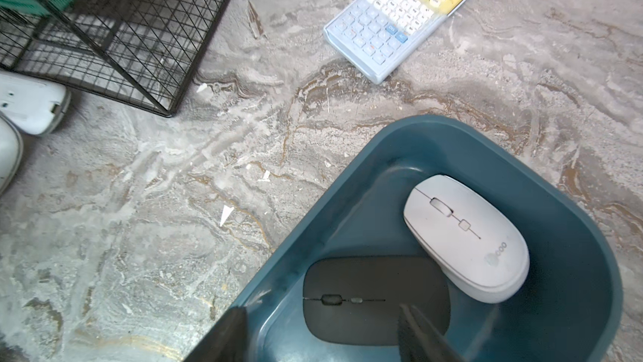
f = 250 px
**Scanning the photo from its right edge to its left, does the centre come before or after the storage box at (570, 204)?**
After.

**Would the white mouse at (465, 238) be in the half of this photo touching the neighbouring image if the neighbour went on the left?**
No.

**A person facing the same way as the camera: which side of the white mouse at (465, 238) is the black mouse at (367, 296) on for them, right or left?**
Left.

